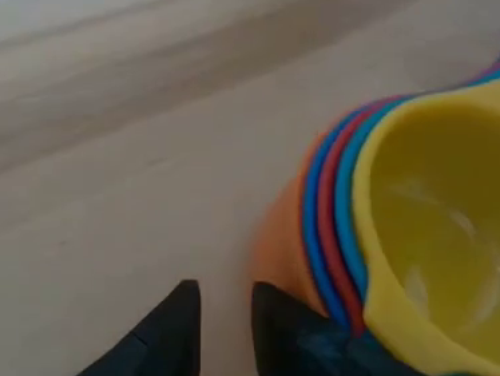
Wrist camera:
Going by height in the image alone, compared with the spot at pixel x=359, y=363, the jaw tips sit higher.
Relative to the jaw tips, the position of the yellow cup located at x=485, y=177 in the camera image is higher.
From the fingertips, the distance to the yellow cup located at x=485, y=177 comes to 0.078 meters.
